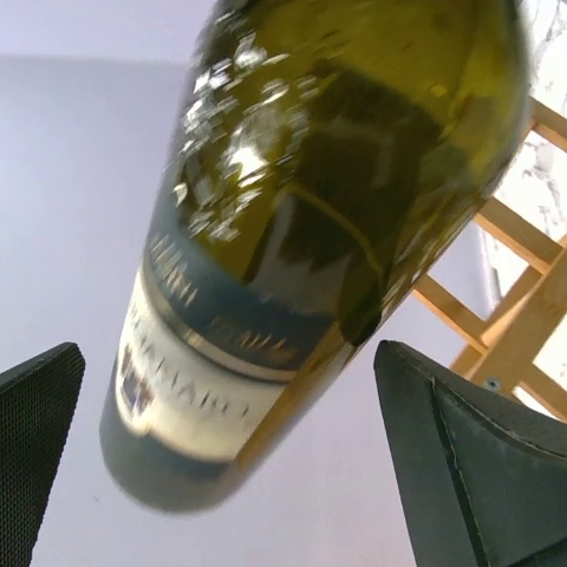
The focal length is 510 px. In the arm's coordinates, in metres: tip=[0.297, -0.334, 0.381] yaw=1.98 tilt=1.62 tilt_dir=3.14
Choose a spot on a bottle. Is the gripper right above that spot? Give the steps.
Bottle: pixel (353, 112)
Where the gripper would land: (227, 354)
Gap right in the picture ~ 0.074 m
Gap up in the picture ~ -0.034 m (measured in the arm's xy plane; from this camera angle, the point appears above the landing spot)
Picture right, in the arm's axes = (cos(yaw), sin(yaw)) = (cos(1.98), sin(1.98)) = (-0.398, 0.917)
Picture up, in the arm's axes = (-sin(yaw), cos(yaw)) = (-0.917, -0.398)
Move = gap right * picture right + gap up * picture up = 0.074 * (-0.398, 0.917) + (-0.034) * (-0.917, -0.398) = (0.002, 0.081) m
Target = tip + move = (0.297, -0.334) + (0.002, 0.081) = (0.299, -0.253) m
Distance to move = sqrt(0.002**2 + 0.081**2) = 0.081 m
Lined up (within 0.02 m)? 0.081 >= 0.02, so no
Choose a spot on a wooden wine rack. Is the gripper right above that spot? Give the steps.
Wooden wine rack: pixel (559, 280)
Where the gripper would land: (227, 354)
Gap right in the picture ~ -0.016 m (measured in the arm's xy plane; from this camera angle, the point appears right of the landing spot)
Gap up in the picture ~ 0.128 m
Picture right, in the arm's axes = (cos(yaw), sin(yaw)) = (cos(1.98), sin(1.98)) = (-0.398, 0.917)
Picture up, in the arm's axes = (-sin(yaw), cos(yaw)) = (-0.917, -0.398)
Move = gap right * picture right + gap up * picture up = -0.016 * (-0.398, 0.917) + 0.128 * (-0.917, -0.398) = (-0.111, -0.066) m
Target = tip + move = (0.297, -0.334) + (-0.111, -0.066) = (0.186, -0.400) m
Distance to move = sqrt((-0.111)**2 + (-0.066)**2) = 0.129 m
Lined up (within 0.02 m)? 0.129 >= 0.02, so no
